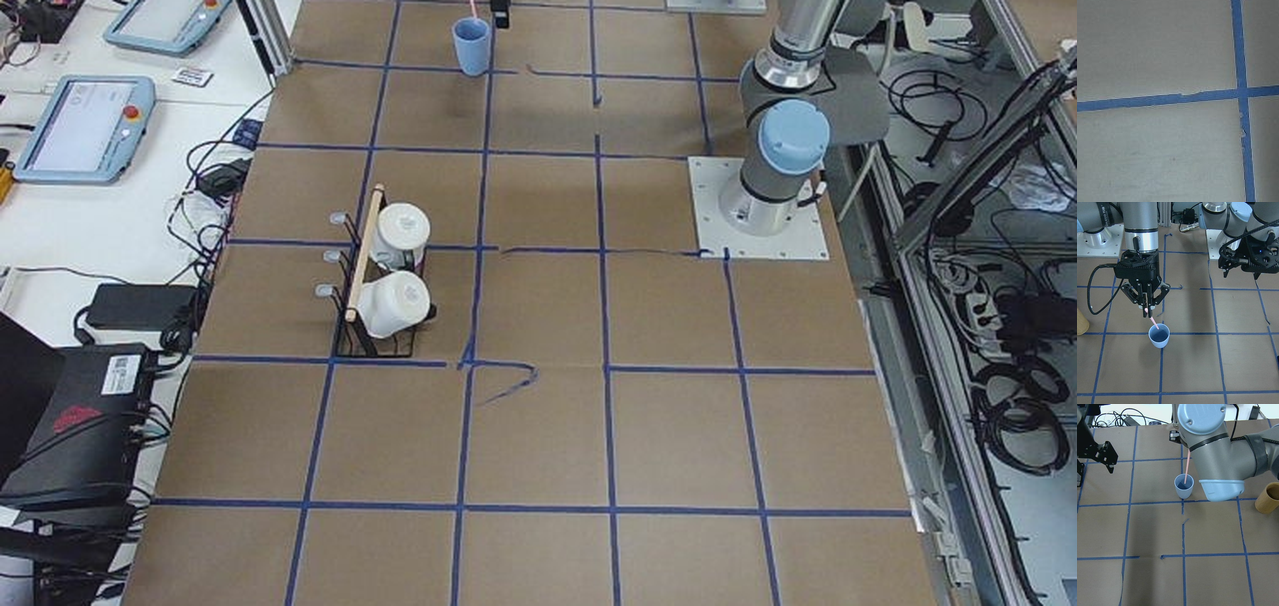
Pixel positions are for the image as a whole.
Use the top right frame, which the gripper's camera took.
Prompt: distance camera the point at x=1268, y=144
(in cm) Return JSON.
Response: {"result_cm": 46.8}

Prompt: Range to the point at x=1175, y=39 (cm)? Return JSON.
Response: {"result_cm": 47.1}

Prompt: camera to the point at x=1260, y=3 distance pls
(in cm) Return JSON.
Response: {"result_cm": 45.4}

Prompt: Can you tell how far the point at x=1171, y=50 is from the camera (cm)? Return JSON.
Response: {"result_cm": 47.3}

